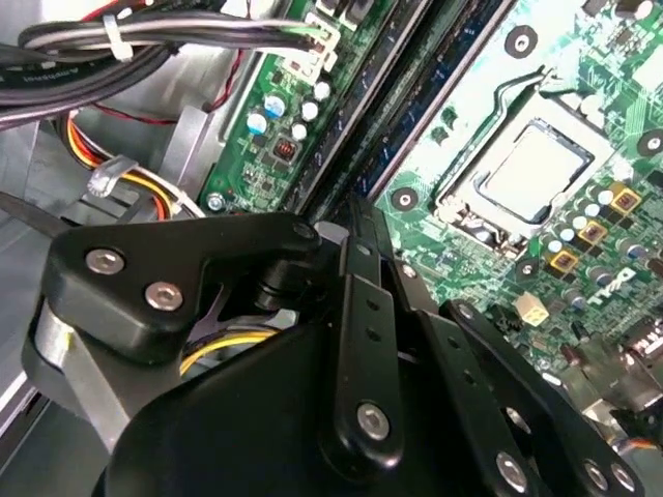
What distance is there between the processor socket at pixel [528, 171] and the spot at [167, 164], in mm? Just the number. 157
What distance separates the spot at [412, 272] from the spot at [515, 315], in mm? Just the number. 117
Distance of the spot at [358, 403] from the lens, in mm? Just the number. 66
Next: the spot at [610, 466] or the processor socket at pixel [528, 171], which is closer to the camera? spot at [610, 466]
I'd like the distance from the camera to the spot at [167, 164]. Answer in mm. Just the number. 182
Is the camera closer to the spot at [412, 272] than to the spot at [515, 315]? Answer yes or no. yes
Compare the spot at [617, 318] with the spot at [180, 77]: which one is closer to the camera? spot at [180, 77]
